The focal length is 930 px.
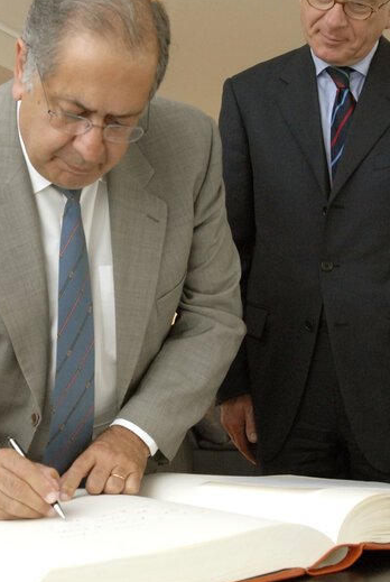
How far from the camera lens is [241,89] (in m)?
2.14

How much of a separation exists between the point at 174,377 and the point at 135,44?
20.8 inches

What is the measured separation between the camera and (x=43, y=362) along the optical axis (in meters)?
1.40

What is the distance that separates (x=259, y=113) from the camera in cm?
209

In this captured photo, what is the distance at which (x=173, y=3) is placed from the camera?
648 centimetres

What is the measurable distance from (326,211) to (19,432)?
34.4 inches

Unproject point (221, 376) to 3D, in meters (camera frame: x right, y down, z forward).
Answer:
(0.04, 0.14, 1.54)

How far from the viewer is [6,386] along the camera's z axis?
1.42 meters

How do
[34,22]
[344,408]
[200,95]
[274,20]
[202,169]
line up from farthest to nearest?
1. [200,95]
2. [274,20]
3. [344,408]
4. [202,169]
5. [34,22]

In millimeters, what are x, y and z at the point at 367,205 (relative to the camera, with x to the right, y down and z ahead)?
(361, -179, 1964)

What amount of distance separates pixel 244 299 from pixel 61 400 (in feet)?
2.51

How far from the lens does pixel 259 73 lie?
2150mm

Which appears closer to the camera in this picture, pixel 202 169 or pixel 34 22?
pixel 34 22

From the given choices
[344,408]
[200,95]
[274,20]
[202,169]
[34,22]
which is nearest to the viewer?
[34,22]

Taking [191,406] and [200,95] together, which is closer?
[191,406]

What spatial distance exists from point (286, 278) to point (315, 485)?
808 mm

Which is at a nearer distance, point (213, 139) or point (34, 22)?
point (34, 22)

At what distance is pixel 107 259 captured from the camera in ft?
4.99

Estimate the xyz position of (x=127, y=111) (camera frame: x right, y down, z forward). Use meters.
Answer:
(-0.09, -0.25, 1.29)

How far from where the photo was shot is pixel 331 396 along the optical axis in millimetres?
2006

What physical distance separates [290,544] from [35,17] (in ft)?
2.64

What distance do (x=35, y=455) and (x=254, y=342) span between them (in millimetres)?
739

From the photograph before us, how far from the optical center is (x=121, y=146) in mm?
1362
